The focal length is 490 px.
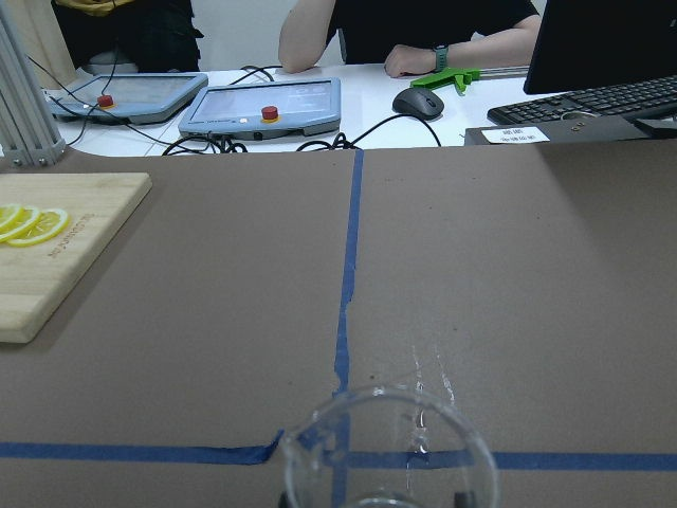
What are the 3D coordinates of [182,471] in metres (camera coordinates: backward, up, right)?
(-0.280, -0.126, -0.090)

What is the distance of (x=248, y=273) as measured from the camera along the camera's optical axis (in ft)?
1.38

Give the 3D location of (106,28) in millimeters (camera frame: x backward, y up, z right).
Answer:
(-1466, 674, -702)

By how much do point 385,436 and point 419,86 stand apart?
87.3 centimetres

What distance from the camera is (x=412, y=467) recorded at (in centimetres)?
26.0

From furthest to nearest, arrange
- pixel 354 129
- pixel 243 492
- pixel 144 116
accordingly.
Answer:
pixel 144 116, pixel 354 129, pixel 243 492

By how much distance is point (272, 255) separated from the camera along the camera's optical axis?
1.439ft

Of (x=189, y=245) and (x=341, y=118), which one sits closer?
(x=189, y=245)

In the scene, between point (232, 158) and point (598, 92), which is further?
point (598, 92)

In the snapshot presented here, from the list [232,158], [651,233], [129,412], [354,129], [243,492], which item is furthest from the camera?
[354,129]

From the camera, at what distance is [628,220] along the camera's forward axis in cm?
44.8

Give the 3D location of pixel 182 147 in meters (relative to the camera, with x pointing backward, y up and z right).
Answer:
(-0.867, 0.186, -0.279)

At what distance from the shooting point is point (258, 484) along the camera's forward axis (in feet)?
0.89

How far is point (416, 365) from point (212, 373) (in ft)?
0.46

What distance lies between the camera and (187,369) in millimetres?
340

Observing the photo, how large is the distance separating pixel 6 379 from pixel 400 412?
0.903ft

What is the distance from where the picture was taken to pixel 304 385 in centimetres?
32.3

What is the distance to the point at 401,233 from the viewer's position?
45.3 cm

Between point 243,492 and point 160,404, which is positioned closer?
point 243,492

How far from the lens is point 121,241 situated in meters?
0.47

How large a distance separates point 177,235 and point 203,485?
0.26 metres

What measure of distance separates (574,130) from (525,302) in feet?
1.37

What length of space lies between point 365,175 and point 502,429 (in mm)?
325
